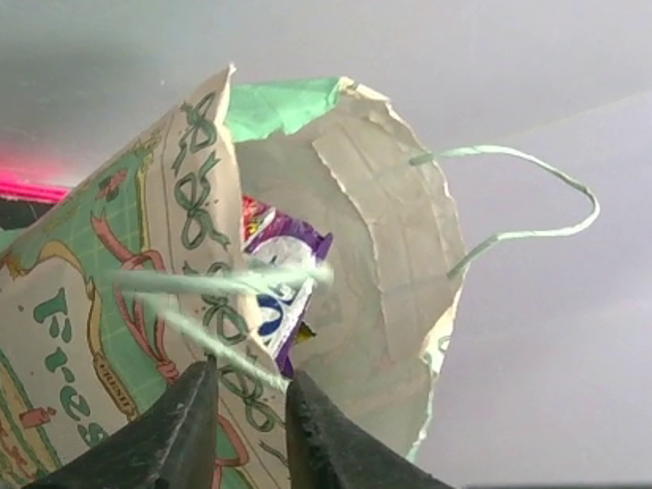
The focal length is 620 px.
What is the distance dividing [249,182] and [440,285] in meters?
0.128

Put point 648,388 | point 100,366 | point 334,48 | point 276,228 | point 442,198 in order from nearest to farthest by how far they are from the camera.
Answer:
point 100,366 < point 276,228 < point 442,198 < point 334,48 < point 648,388

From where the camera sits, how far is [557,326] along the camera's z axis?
2.694ft

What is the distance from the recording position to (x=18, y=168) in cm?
40.3

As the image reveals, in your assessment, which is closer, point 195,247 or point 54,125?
point 195,247

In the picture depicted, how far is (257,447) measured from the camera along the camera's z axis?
0.657ft

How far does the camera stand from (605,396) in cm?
80.2

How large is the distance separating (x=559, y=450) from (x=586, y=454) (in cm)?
3.2

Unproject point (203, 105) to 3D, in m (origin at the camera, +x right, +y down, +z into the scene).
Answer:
(-0.043, -0.048, 0.216)

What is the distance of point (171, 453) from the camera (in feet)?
0.280

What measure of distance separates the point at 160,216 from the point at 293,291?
0.103 m

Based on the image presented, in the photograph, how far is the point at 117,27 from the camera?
1.006 feet

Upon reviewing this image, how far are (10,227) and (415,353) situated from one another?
27.4 cm

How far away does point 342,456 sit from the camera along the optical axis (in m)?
0.086

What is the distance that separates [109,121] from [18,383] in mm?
207

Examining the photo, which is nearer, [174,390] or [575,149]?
[174,390]

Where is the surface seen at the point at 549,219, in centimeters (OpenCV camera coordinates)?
(28.3, -3.0, 83.1)

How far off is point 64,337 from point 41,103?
0.573 feet

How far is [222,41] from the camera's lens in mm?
362

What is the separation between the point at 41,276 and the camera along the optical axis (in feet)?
0.777

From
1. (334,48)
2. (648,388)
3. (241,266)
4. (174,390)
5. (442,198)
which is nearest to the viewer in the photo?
(174,390)

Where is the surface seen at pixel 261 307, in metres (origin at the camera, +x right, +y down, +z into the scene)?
(-0.030, 0.030, 0.290)

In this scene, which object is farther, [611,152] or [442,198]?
[611,152]
